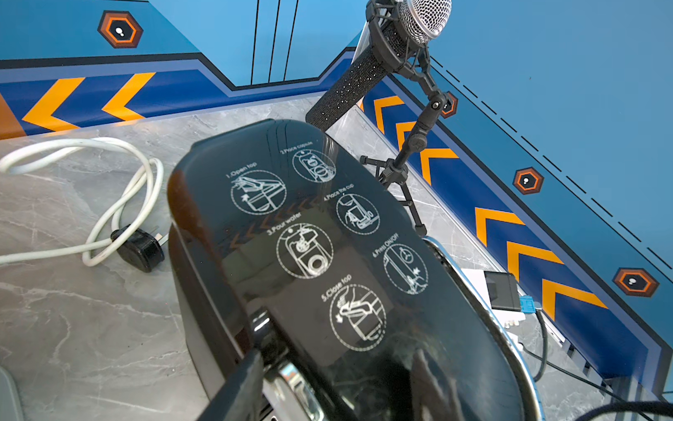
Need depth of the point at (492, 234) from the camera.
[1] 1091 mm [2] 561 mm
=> 2
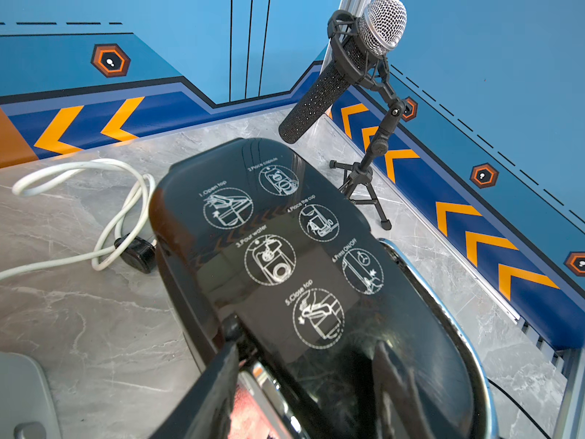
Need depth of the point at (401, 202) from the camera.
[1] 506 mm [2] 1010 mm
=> 1
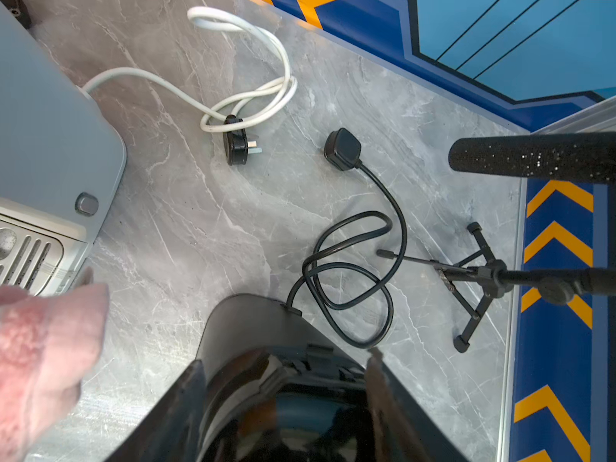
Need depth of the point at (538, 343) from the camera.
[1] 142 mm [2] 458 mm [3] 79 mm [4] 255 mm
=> 2
